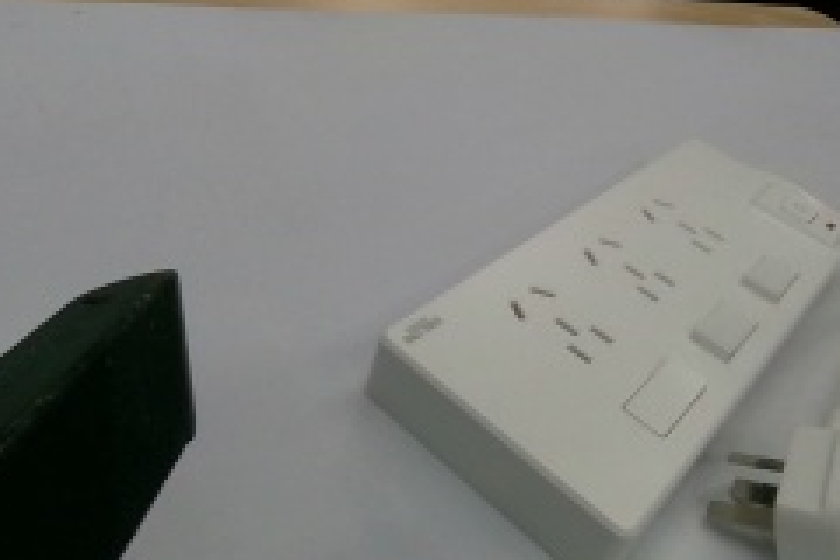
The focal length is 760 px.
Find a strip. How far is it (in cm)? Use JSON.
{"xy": [631, 344], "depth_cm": 23.3}
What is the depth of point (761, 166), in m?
0.403
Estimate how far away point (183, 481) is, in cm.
19.4
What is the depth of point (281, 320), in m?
0.244
